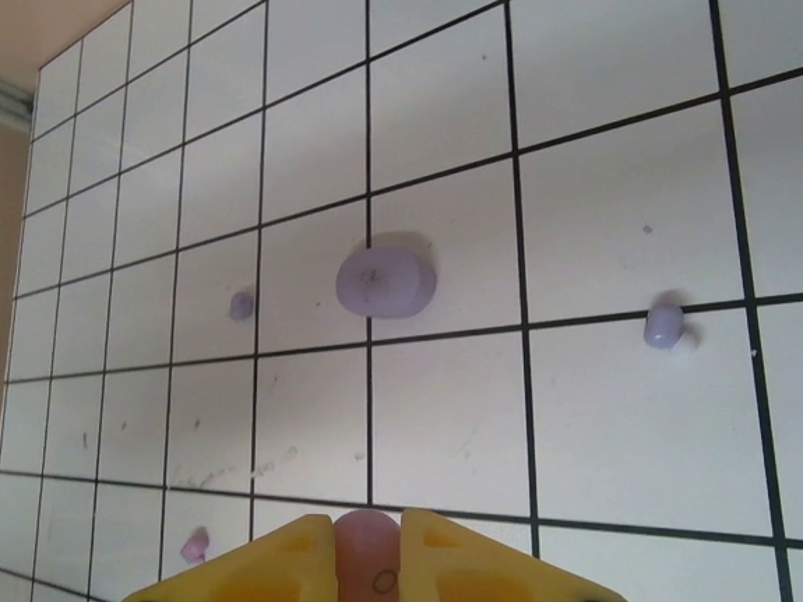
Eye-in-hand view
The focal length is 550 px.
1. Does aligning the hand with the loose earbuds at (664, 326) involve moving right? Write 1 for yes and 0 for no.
1
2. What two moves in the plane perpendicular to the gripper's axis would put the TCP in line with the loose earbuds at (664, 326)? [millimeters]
136 millimeters right, 31 millimeters down.
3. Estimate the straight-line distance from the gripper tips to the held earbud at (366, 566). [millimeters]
6 millimeters.
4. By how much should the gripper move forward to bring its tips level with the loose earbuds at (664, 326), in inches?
6.1 inches.
